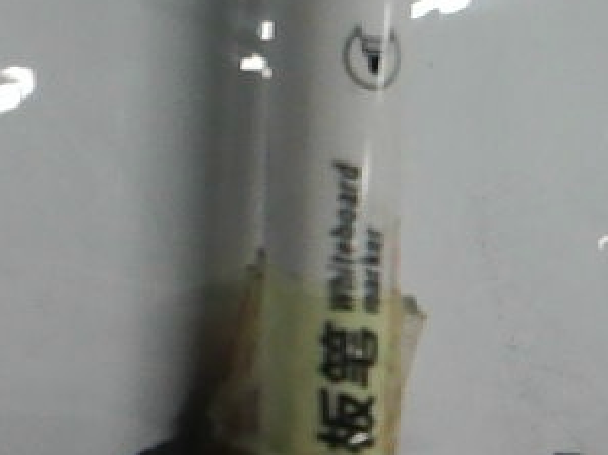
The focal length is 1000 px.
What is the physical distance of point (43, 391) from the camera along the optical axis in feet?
0.356

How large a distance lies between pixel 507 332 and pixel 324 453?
0.211 ft

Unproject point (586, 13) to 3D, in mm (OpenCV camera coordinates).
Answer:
(44, -33, 153)

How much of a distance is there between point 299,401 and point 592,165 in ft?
0.275

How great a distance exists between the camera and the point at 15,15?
0.328ft

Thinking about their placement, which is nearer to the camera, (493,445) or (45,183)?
(45,183)

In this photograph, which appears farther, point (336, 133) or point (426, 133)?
point (426, 133)

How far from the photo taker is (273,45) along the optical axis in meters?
0.098

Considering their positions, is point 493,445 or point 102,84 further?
point 493,445

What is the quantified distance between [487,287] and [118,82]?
0.220 feet

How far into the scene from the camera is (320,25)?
94 millimetres

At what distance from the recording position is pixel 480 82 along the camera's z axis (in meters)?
0.141

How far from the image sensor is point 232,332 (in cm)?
12.0

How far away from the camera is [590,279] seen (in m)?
0.165

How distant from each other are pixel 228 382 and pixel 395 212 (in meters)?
0.030

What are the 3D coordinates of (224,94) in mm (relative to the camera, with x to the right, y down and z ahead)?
(-9, -15, 115)

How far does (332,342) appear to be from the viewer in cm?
9.5

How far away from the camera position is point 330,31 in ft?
0.309

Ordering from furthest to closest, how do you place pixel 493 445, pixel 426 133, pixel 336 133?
pixel 493 445, pixel 426 133, pixel 336 133

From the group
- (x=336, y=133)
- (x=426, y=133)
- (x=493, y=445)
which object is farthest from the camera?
(x=493, y=445)

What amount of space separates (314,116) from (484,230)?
0.058 meters

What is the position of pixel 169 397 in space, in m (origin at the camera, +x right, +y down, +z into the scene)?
(-0.016, 0.020, 0.118)
